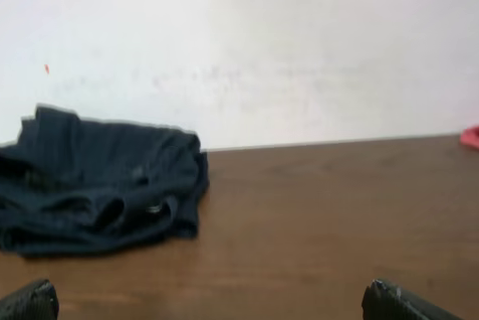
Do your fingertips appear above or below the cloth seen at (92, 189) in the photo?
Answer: The fingertips appear below the cloth seen at (92, 189) in the photo.
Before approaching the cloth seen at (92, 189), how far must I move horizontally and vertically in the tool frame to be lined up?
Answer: Move 13.3 centimeters to the left and 9.6 centimeters down.
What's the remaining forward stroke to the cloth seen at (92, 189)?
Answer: Around 25.2 centimeters to go.
